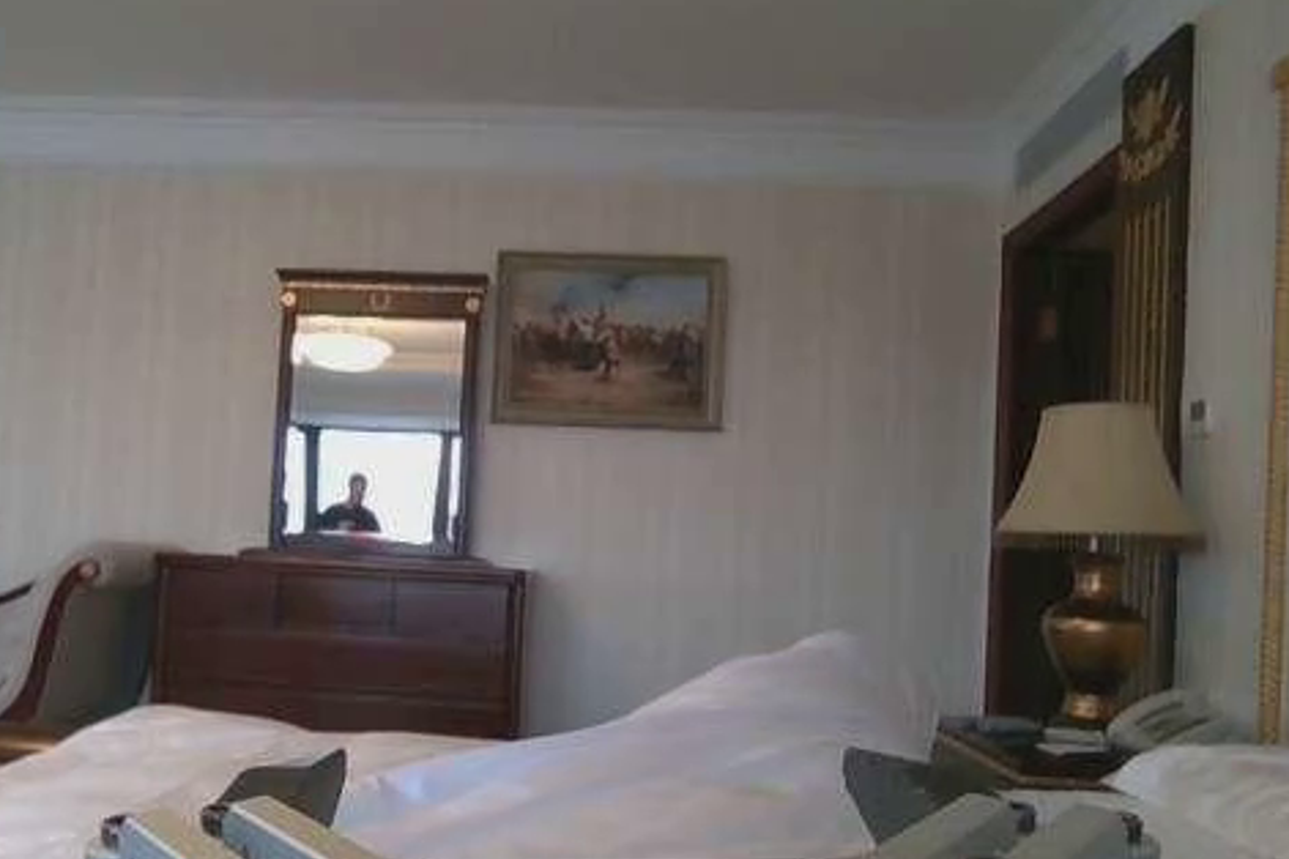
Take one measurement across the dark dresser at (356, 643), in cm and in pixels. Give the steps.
Real size ≈ 112.0 cm
Edge pixels: (158, 635), (521, 650)
Size in the image = √((521 - 158)² + (650 - 635)²) = 363 px
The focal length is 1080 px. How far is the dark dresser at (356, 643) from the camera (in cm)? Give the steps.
Distance from the camera = focal length · real size / size in the image = 1080 · 112.0 / 363 = 333.2 cm
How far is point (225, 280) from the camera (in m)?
3.792
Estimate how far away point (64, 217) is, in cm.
382.6
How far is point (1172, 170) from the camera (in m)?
2.524
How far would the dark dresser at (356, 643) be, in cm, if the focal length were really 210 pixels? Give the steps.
Distance from the camera = focal length · real size / size in the image = 210 · 112.0 / 363 = 64.8 cm
